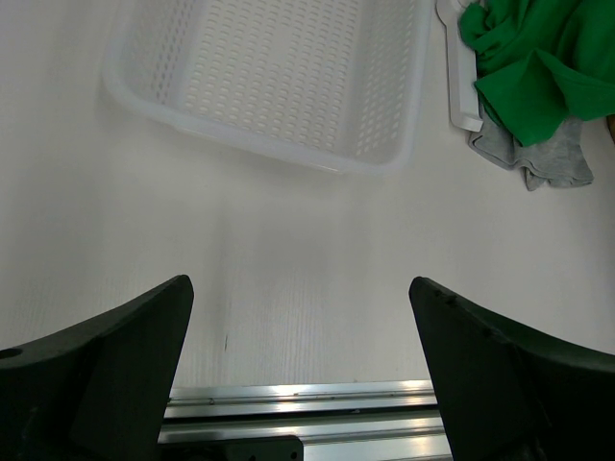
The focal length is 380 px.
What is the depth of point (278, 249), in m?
0.394
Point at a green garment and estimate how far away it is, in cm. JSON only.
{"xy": [520, 40], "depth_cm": 47.5}
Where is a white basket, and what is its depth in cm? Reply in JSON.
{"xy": [306, 82], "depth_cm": 43.1}
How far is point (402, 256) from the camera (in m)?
0.433
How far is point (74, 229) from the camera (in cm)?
34.5
